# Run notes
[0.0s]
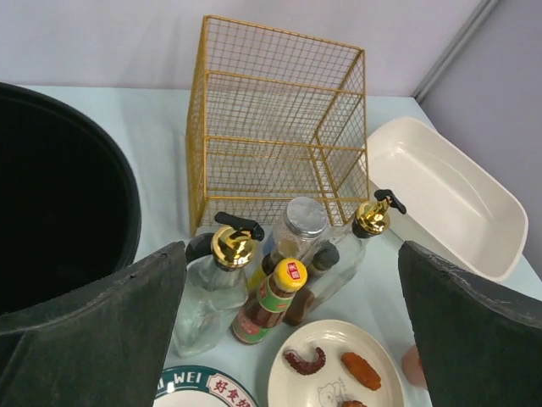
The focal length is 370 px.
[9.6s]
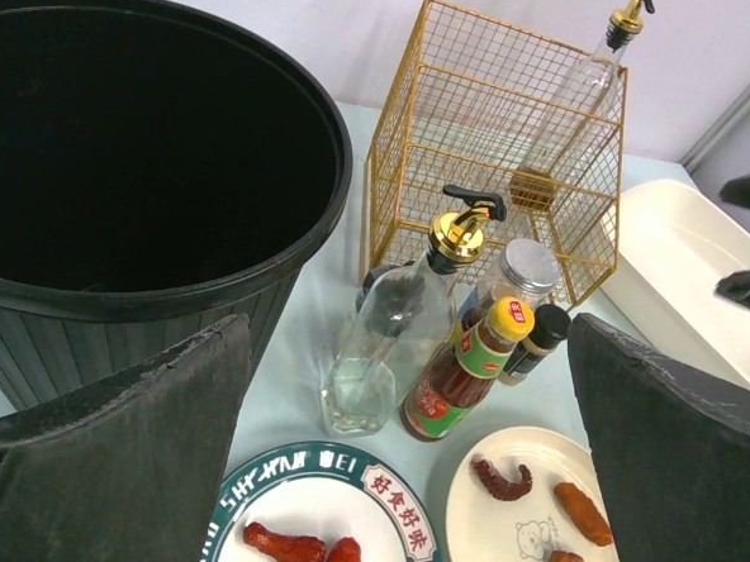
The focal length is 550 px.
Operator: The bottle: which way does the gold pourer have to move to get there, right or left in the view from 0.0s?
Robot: Left
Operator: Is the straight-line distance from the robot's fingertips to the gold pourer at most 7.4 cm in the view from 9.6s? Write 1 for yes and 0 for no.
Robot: 0
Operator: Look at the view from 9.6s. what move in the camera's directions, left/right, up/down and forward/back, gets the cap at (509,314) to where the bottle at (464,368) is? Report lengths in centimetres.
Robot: Left: 3.0 cm, down: 4.7 cm, forward: 3.8 cm
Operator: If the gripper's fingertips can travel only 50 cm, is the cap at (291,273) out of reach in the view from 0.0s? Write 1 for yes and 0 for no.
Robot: 0
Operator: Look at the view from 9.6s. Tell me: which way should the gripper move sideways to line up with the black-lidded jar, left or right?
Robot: Right
